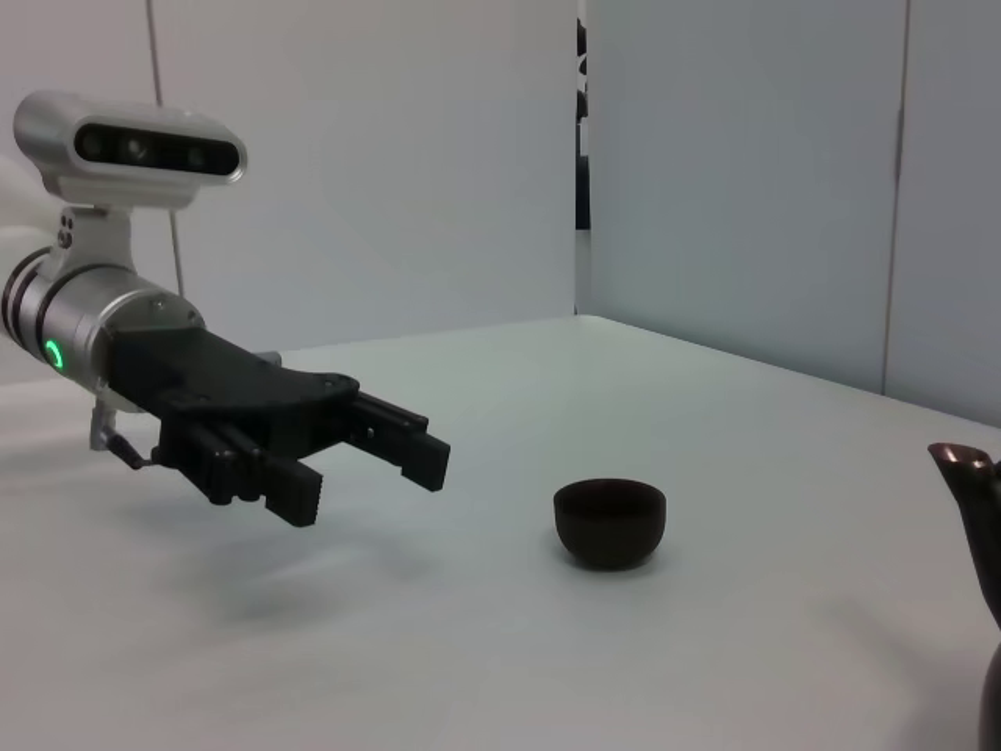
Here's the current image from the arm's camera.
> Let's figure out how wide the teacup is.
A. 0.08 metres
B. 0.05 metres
B. 0.05 metres
